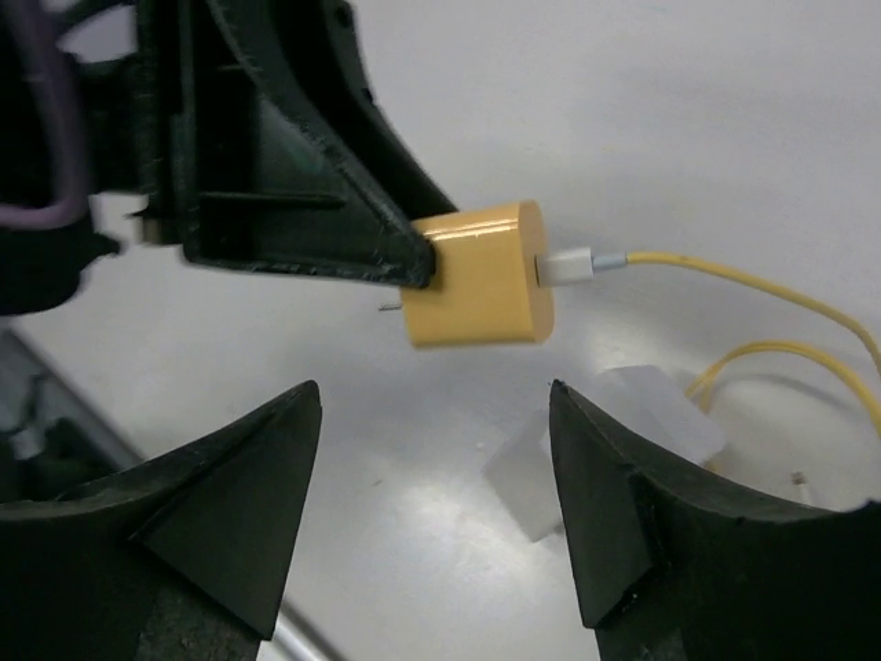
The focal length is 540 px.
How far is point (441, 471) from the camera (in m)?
0.373
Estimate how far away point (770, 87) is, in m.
0.353
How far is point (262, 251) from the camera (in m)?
0.177
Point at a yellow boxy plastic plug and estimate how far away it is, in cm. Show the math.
Pixel: (485, 296)
Opposite edges: (466, 213), (482, 342)
Size in pixels = sqrt((482 - 466)^2 + (342 - 213)^2) = 130 px
Actual size ≈ 3.8 cm
Depth = focal length * actual size / size in pixels = 540 * 3.8 / 130 = 15.8 cm
